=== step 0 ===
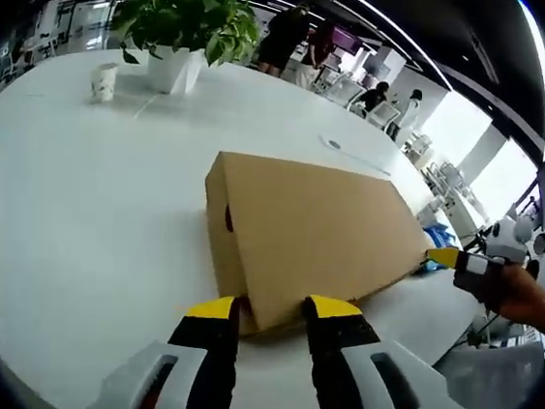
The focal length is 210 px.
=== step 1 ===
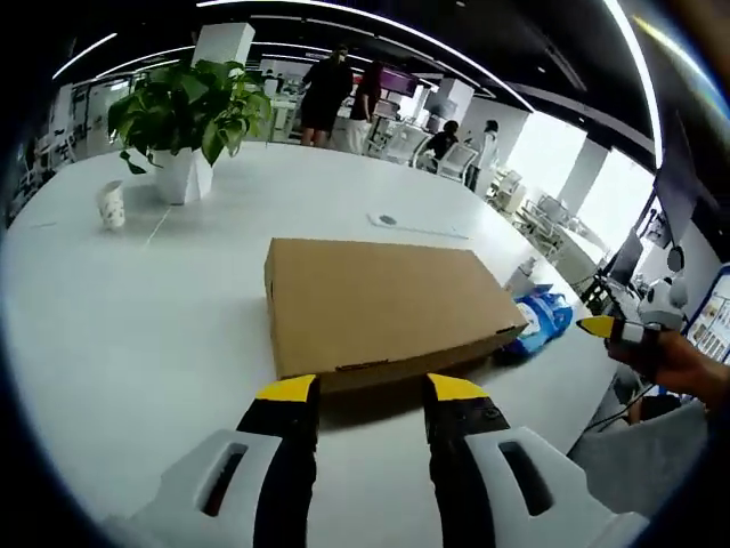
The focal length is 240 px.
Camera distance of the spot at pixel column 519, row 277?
Roughly 41.1 centimeters.
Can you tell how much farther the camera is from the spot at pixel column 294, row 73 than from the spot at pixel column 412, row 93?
Roughly 140.3 centimeters.
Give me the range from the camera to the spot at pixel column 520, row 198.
Roughly 394.4 centimeters.
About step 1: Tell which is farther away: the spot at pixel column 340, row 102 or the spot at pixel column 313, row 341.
The spot at pixel column 340, row 102.
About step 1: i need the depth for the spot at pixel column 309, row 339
Roughly 16.7 centimeters.
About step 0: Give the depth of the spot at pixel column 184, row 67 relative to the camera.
Roughly 36.0 centimeters.
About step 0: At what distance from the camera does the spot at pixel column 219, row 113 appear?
Roughly 41.9 centimeters.
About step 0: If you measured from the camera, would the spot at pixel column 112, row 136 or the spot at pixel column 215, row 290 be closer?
The spot at pixel column 215, row 290.
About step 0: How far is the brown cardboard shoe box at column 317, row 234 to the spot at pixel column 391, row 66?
Roughly 723.2 centimeters.
